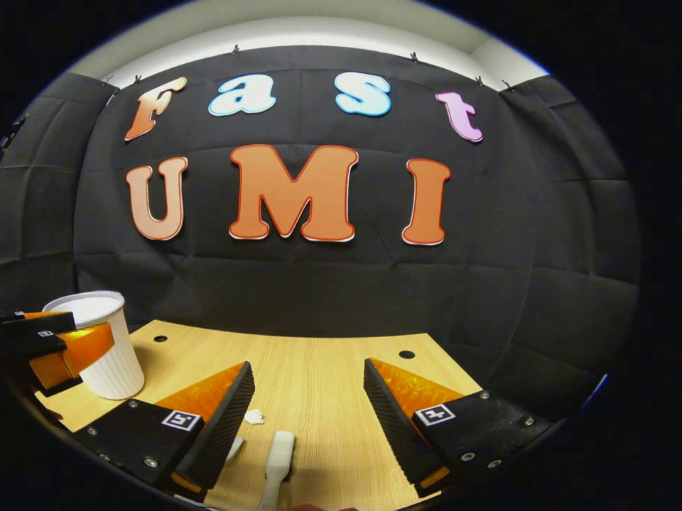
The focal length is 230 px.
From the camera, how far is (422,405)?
0.086m

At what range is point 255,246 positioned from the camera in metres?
0.606

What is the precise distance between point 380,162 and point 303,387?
2.304 ft

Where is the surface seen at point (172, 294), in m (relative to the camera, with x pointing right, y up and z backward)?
(-0.583, -0.154, -0.624)

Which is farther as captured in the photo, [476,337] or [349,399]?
[476,337]

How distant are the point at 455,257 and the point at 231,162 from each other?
75.3 cm

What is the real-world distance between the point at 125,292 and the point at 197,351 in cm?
44.7

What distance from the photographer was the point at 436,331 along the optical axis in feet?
2.523

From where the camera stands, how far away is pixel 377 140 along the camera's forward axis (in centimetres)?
56.9

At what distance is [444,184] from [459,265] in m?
0.299

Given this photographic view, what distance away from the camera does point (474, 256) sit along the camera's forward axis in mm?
694

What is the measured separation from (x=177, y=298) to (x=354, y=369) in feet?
2.111

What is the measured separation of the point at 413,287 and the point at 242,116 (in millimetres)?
793

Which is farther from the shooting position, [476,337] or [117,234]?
[476,337]

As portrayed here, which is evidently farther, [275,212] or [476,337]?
[476,337]

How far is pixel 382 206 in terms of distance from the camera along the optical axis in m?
0.616

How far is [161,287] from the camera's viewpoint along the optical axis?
60.7 centimetres

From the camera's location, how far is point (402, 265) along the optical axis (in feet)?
2.199

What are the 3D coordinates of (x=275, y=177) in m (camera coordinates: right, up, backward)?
(-0.164, 0.237, -0.550)

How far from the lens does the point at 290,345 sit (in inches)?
26.60

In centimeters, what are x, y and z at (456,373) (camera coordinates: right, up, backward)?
(35.3, -37.4, -51.4)
